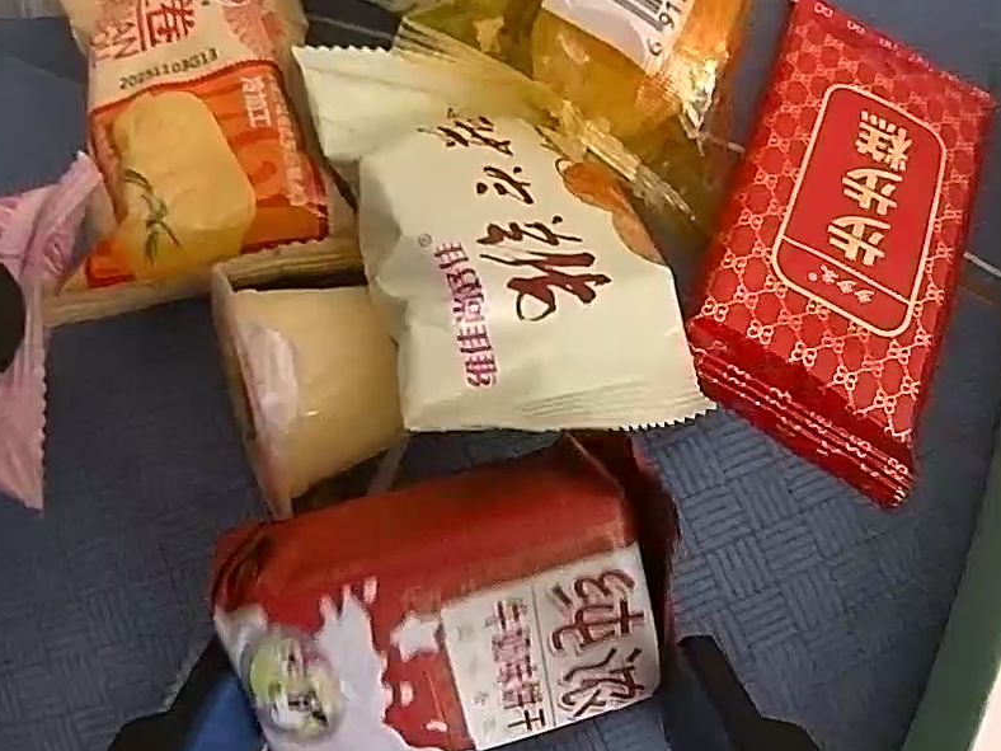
To hide the red flat packet seen at (x=846, y=229), which half of the photo should you cover, the left or right? Format: JSON
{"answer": "right"}
Wedging a spacer between the red-and-white biscuit pack and the red flat packet seen at (x=846, y=229), should it be placed just left or right of the red flat packet seen at (x=846, y=229) in the image? Format: JSON
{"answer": "left"}
From the camera's view, would pushing the cream packet seen at (x=516, y=280) on its left side make it slide toward the pudding cup? Format: JSON
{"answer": "no"}
To bring the cream packet seen at (x=516, y=280) toward the pudding cup, should the gripper drag it leftward in the image? Format: JSON
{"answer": "yes"}
